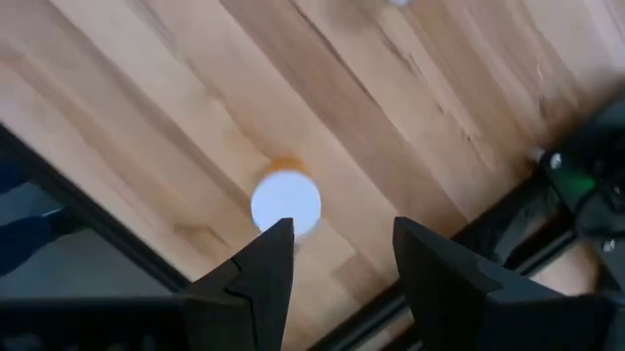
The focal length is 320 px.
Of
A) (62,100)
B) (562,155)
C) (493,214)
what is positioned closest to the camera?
(62,100)

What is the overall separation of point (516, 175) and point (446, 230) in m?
0.081

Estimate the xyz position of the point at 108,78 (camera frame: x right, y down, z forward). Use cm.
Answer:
(-15.7, -7.3, 23.4)

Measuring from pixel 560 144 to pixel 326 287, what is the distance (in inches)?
9.42

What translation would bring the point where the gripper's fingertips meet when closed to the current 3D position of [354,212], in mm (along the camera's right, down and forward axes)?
(22, 14, 176)

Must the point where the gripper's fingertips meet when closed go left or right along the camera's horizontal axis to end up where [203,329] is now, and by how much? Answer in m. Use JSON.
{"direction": "left", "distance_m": 0.025}

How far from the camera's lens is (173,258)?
0.280 m

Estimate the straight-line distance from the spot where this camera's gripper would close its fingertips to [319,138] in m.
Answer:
0.162

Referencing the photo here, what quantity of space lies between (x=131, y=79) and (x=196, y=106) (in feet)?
0.166

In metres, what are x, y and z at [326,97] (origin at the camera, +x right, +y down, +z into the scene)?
(0.007, -0.063, 0.254)

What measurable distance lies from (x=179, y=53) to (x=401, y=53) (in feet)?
0.561

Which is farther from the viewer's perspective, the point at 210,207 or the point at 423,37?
the point at 210,207

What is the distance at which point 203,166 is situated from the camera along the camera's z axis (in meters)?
0.260

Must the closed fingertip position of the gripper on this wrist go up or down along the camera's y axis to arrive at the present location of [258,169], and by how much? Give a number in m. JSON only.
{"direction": "up", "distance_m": 0.025}

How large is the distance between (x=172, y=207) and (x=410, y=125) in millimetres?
214

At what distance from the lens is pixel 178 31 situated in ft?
0.754

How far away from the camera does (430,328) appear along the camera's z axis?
0.080 m

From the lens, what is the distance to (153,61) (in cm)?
23.4

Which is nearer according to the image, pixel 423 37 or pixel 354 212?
pixel 423 37

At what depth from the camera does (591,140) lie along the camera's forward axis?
257 millimetres

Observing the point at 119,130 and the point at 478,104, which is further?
the point at 478,104

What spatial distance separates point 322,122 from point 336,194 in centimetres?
6.5

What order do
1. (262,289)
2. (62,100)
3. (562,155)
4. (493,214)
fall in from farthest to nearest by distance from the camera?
(493,214), (562,155), (62,100), (262,289)

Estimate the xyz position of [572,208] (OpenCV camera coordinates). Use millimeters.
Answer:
(217, 27, 267)

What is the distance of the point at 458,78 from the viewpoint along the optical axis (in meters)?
0.260

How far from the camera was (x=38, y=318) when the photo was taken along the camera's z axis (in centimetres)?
3.5

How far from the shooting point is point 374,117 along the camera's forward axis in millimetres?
262
